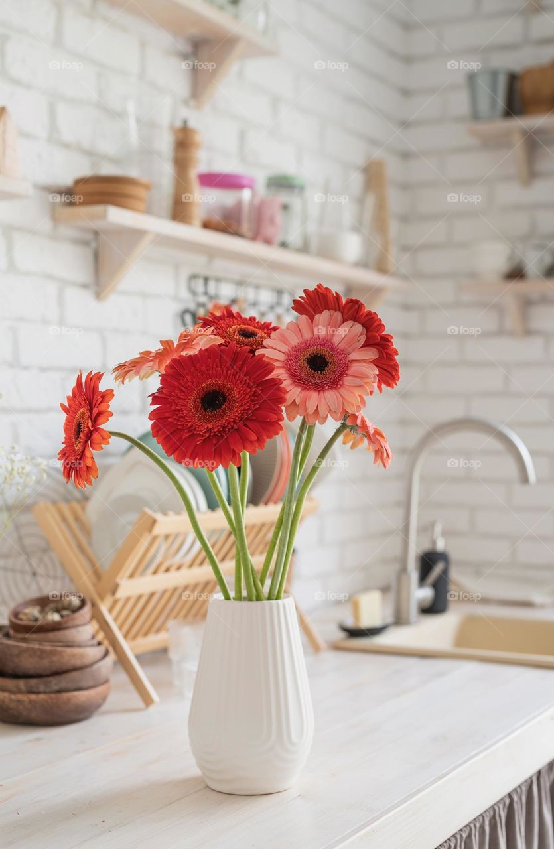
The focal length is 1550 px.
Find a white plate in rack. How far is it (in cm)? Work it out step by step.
Location: (133, 499)
Opposite edges: (90, 526), (190, 475)
Span in the image = sqrt((190 - 90)^2 + (526 - 475)^2) = 112 px
Real span: about 15.8 cm
Distance = focal length * real span / span in the image = 1550 * 15.8 / 112 = 218.7 cm
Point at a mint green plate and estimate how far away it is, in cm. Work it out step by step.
Location: (193, 471)
Opposite edges: (140, 436), (229, 499)
Span in the image = sqrt((229 - 140)^2 + (499 - 436)^2) = 109 px
Real span: about 15.8 cm
Distance = focal length * real span / span in the image = 1550 * 15.8 / 109 = 224.7 cm
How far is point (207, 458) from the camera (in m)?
1.610
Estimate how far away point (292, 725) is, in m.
1.725
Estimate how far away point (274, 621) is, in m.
1.725
